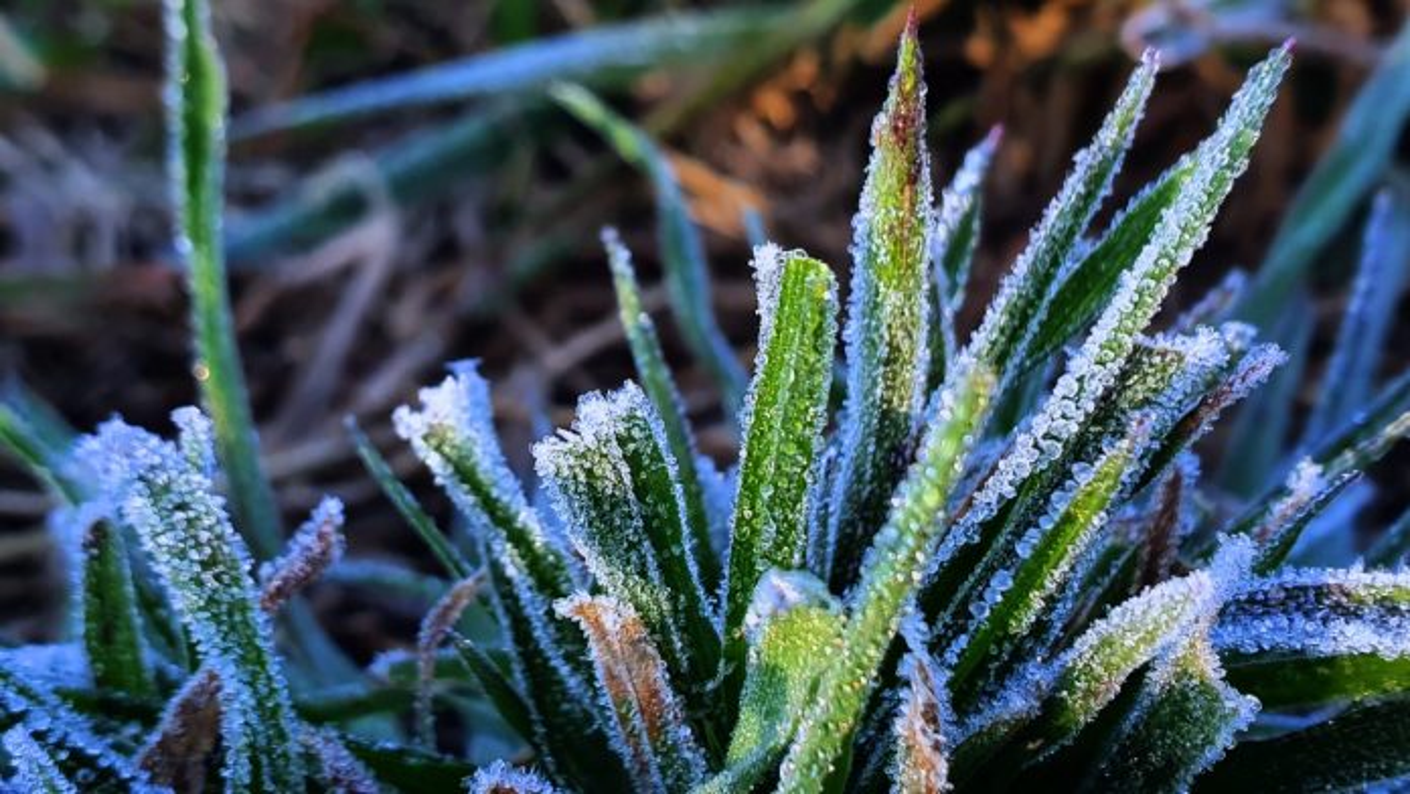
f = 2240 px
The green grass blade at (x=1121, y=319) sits 20 centimeters from the camera.
